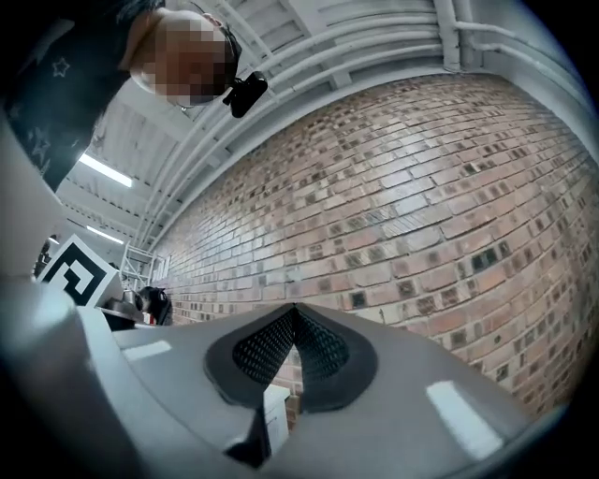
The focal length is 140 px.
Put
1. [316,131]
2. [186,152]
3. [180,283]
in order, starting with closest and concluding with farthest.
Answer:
1. [316,131]
2. [180,283]
3. [186,152]

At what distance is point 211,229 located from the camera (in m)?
0.955

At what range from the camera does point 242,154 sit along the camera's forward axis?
118.9 centimetres

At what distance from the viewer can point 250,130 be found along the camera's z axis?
4.470ft

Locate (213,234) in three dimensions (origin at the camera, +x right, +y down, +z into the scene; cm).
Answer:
(-58.3, -0.7, 90.3)

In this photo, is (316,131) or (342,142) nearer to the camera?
(342,142)

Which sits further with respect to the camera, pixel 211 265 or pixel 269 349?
pixel 211 265

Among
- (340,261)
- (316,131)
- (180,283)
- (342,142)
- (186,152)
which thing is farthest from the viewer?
(186,152)

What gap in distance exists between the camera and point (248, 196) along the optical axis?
831 millimetres

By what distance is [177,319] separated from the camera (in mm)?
846

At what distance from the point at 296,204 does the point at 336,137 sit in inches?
17.12

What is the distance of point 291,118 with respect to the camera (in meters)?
0.991

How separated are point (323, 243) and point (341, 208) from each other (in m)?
0.142

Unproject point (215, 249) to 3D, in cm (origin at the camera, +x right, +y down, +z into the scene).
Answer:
(-51.9, 8.8, 82.3)

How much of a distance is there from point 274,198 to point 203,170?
1746 millimetres

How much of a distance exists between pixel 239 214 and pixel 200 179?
161.1 centimetres

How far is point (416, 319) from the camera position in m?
0.261

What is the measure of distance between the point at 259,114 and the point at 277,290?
69.60 inches

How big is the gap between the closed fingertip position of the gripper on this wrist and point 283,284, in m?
0.408

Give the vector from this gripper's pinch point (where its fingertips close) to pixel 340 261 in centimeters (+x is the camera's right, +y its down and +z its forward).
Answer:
(13.8, 2.7, 31.5)

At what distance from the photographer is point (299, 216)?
1.865ft

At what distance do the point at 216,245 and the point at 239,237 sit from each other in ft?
0.751

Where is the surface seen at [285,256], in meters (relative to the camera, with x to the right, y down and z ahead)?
(-0.044, 0.081, 0.531)

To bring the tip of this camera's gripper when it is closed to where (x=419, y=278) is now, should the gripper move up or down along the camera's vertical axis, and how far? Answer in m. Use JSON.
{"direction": "down", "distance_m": 0.059}

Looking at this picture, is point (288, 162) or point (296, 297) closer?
point (296, 297)

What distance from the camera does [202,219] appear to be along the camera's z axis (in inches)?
44.61

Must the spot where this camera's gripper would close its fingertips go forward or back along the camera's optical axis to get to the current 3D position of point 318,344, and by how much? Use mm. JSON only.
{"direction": "back", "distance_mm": 31}
